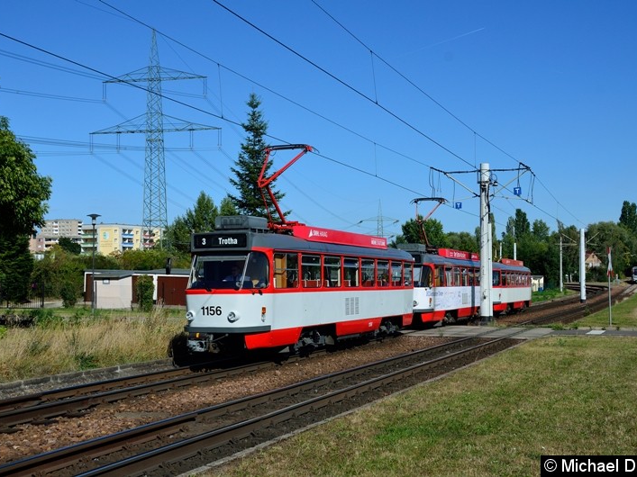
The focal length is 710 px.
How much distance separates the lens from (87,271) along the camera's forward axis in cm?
6080

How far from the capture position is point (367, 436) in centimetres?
939

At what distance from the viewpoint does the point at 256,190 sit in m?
60.0

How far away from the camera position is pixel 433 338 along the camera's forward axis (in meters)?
25.3

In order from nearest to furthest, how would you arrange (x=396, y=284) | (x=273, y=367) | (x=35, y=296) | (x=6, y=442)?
(x=6, y=442)
(x=273, y=367)
(x=396, y=284)
(x=35, y=296)

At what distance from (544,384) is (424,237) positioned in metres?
19.3

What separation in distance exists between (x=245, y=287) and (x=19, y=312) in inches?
865

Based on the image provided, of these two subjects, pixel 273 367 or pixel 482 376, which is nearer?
pixel 482 376

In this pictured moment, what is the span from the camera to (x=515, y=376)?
14.4 m

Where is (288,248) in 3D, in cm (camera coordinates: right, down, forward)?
(-73, 25, 1741)

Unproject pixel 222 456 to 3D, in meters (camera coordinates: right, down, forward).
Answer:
(-1.20, 2.72, 8.87)

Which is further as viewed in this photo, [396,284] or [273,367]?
[396,284]

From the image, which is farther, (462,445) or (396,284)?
(396,284)

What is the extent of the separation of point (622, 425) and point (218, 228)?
10.7 meters

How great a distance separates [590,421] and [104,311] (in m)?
29.1

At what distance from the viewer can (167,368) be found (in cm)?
1769

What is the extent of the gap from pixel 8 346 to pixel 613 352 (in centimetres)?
1472

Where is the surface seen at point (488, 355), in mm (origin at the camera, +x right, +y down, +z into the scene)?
(4641, 3180, 19456)

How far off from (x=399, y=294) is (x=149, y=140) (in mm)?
39901

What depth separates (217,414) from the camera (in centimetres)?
1144

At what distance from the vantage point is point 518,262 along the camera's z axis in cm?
4595

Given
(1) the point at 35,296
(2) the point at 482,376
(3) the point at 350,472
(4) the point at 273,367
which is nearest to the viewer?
(3) the point at 350,472

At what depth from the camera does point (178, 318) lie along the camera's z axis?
23.1 m
